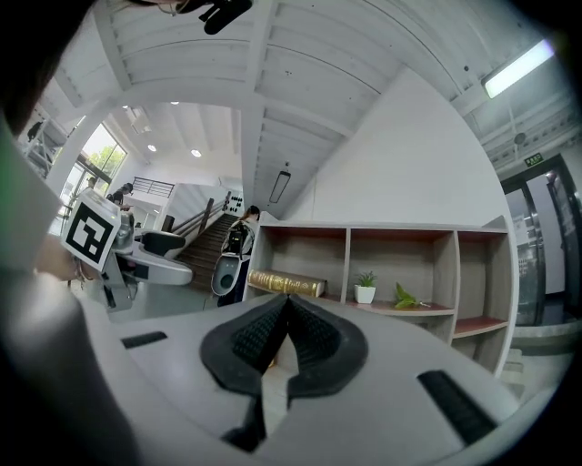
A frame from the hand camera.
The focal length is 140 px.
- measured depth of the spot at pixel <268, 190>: 330 centimeters.
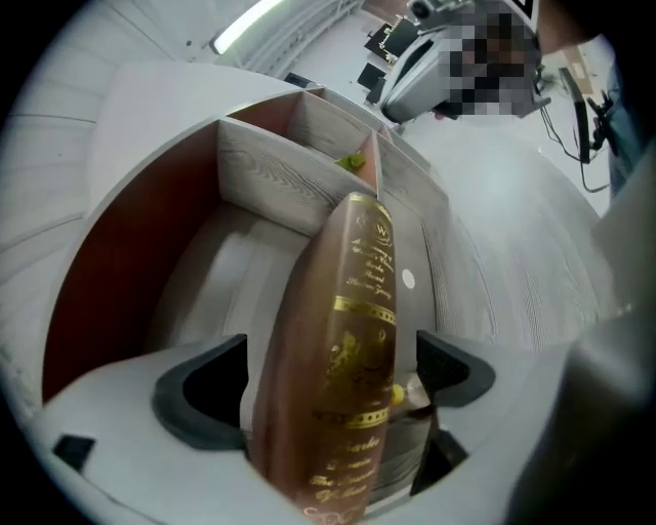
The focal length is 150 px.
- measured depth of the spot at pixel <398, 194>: 48 centimeters.
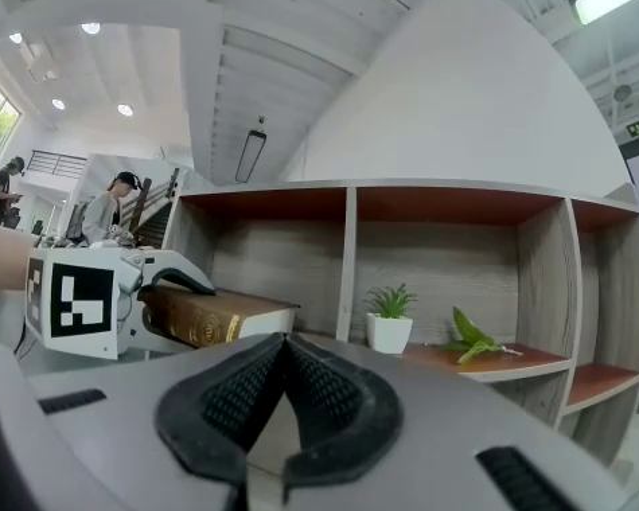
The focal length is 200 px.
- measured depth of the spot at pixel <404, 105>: 84 centimeters.
